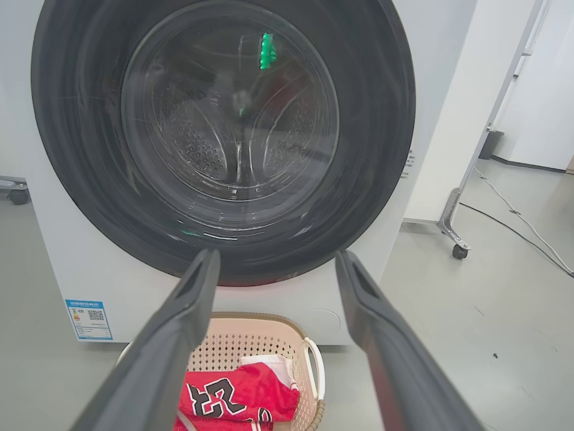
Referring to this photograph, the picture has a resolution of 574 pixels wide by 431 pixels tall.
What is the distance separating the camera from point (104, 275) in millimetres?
485

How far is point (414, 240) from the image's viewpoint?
46.44 inches

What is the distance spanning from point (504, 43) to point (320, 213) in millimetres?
921

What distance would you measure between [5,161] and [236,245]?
99.0 cm

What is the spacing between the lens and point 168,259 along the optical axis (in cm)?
44.1

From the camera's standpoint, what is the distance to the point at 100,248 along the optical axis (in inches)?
18.23

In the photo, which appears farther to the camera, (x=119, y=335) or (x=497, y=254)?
(x=497, y=254)

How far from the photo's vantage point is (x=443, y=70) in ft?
1.273

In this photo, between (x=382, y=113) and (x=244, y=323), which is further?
(x=244, y=323)

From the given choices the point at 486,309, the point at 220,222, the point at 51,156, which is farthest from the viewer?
the point at 486,309

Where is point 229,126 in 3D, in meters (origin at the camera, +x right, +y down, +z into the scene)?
(-0.083, -0.130, 0.431)

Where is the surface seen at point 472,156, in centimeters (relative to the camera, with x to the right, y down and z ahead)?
(67.2, -21.4, 106.7)

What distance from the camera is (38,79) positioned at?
33.5 cm

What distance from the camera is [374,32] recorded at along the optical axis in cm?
33.0

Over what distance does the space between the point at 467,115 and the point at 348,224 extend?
0.832 meters

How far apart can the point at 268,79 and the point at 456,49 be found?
0.243 metres

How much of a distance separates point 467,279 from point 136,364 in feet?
3.716

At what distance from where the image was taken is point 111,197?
1.338ft

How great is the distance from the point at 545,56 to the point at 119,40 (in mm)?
3109

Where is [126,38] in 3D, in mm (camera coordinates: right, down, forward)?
(-190, -210, 345)

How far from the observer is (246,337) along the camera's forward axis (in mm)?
530

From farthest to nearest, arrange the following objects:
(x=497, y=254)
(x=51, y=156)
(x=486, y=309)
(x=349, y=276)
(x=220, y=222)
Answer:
(x=497, y=254), (x=486, y=309), (x=220, y=222), (x=51, y=156), (x=349, y=276)

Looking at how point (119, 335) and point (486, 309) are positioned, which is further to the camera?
point (486, 309)
